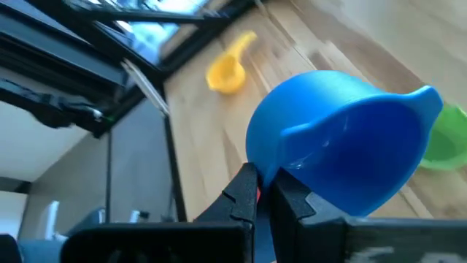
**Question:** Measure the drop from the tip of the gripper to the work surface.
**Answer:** The tips are 9.0 inches up.

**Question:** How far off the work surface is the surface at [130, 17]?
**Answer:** It's 6.4 inches up.

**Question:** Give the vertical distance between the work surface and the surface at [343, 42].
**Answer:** Its height is 0.0 inches.

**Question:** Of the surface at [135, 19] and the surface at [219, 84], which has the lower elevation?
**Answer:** It's the surface at [219, 84].

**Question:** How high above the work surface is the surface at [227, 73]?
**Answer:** It's 1.2 inches up.

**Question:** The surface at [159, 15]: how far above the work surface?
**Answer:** Its height is 5.0 inches.

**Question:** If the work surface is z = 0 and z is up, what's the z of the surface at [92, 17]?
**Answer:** Its height is 8.3 inches.

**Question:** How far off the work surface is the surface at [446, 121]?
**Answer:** Its height is 0.9 inches.

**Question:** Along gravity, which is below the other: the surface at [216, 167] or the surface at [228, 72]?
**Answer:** It's the surface at [216, 167].

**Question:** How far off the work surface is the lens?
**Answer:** It's 12.7 inches up.

